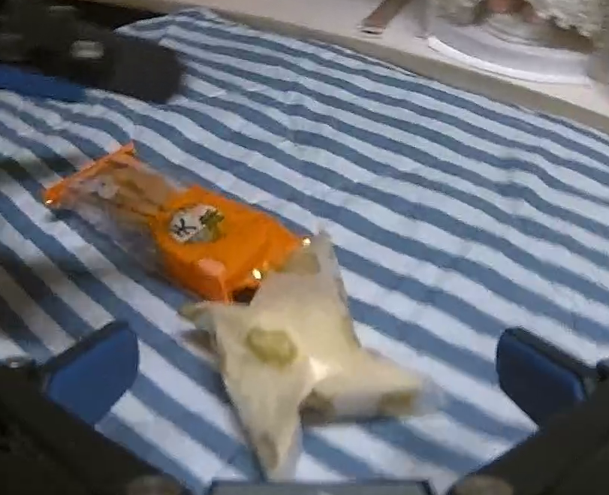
(1) Of the spot at (296,218) and the spot at (344,392), which one is farther from the camera? Reply in plain English.
Solution: Measured from the camera, the farther of the spot at (344,392) and the spot at (296,218) is the spot at (296,218).
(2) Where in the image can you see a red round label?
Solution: I can't spot any red round label.
(3) What distance separates the spot at (561,31) from the camera? Reply in plain English.
Solution: The spot at (561,31) lies at roughly 0.363 metres from the camera.
(4) Give a pixel on a blue-and-white striped bedspread, and its distance along the optical axis in m.
Solution: (471,180), 0.304 metres
